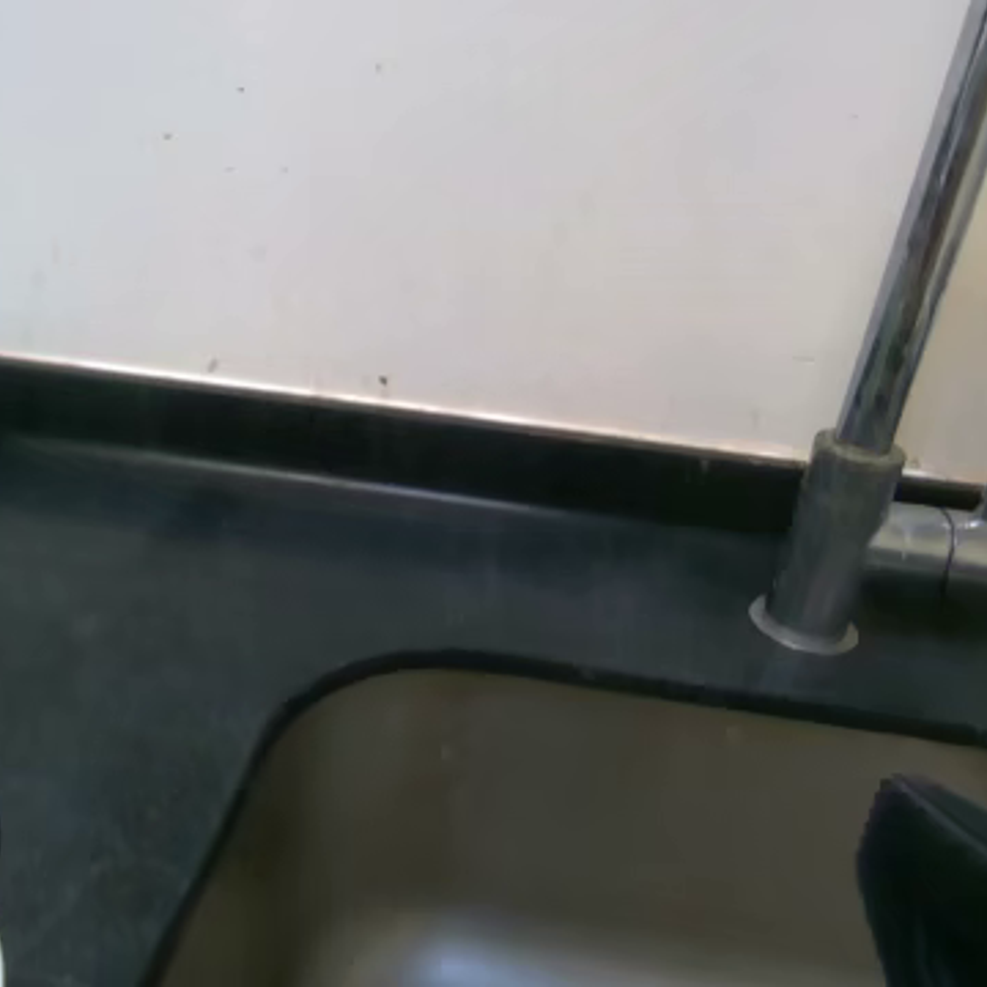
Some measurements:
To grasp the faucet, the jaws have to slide right.
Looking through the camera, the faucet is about 38.1cm away.
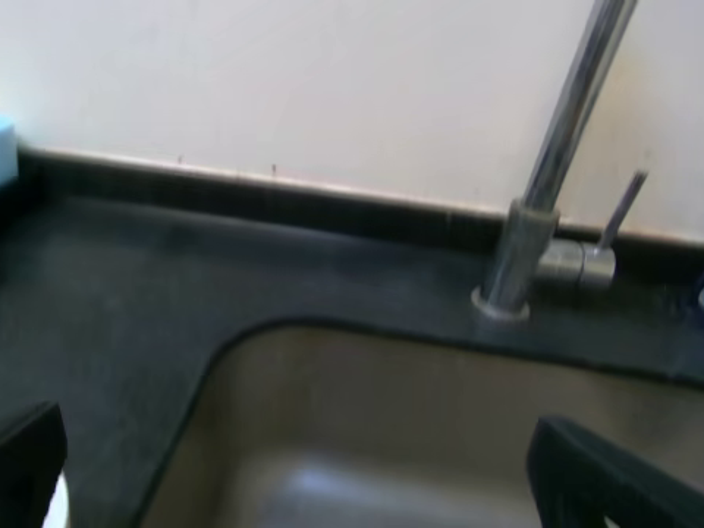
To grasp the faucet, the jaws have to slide right.
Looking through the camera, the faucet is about 37.4cm away.
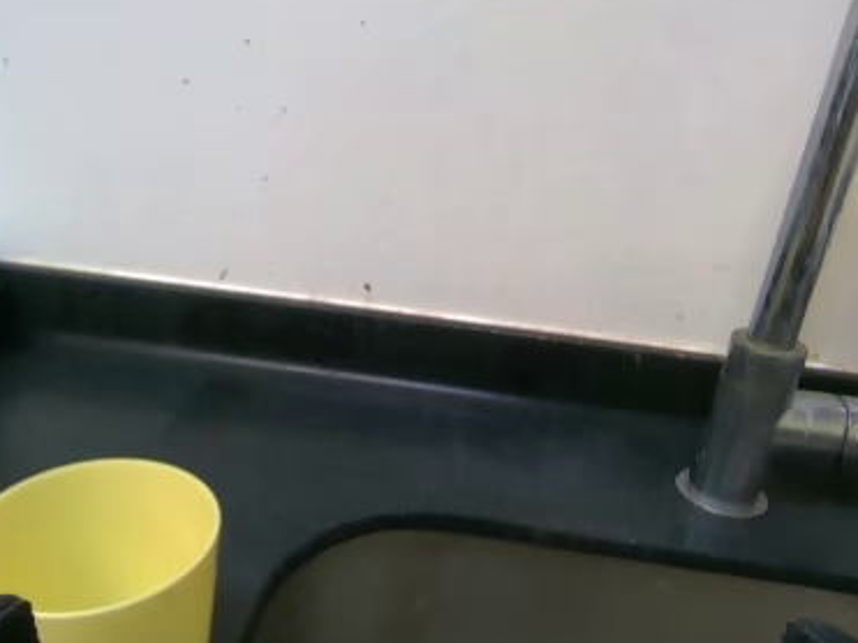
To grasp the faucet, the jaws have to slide right.
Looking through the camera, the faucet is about 38.1cm away.
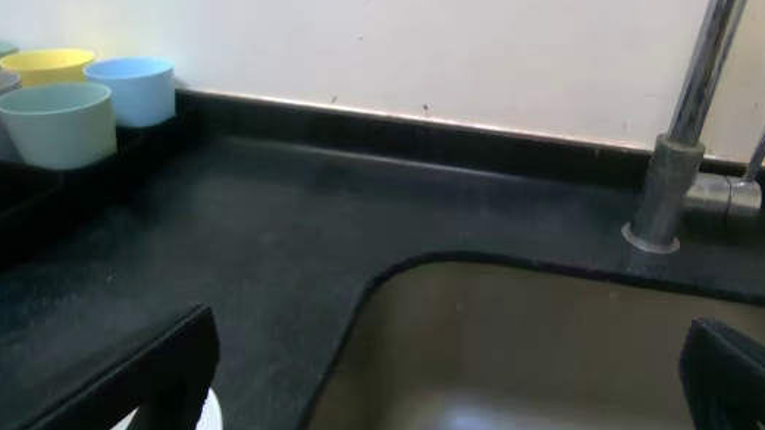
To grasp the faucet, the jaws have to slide right.
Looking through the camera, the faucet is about 38.0cm away.
